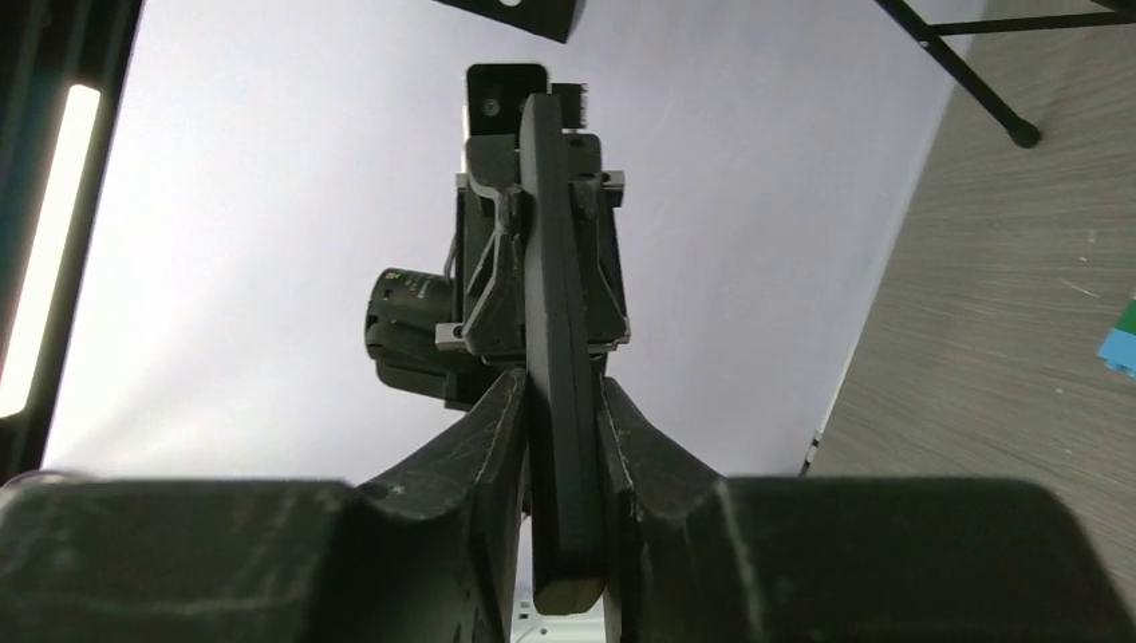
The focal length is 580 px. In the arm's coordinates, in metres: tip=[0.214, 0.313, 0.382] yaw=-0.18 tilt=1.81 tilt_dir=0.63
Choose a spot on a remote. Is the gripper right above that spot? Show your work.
Remote: pixel (552, 268)
Where the gripper would land: right of the image
Error right in the image ~ 0.029 m (measured parallel to the ground, though from here the point appears left of the landing spot)
Error up in the image ~ -0.006 m
Image right, in the arm's axes = (cos(yaw), sin(yaw)) = (cos(-0.18), sin(-0.18)) = (0.984, -0.179)
Image up, in the arm's axes = (-sin(yaw), cos(yaw)) = (0.179, 0.984)
Move = error right * image right + error up * image up = 0.029 * (0.984, -0.179) + (-0.006) * (0.179, 0.984) = (0.027, -0.011) m
Target = tip + move = (0.214, 0.313) + (0.027, -0.011) = (0.241, 0.302) m
Length of the move = sqrt(0.027**2 + (-0.011)**2) = 0.029 m
Lined up (within 0.02 m)? 0.029 >= 0.02, so no
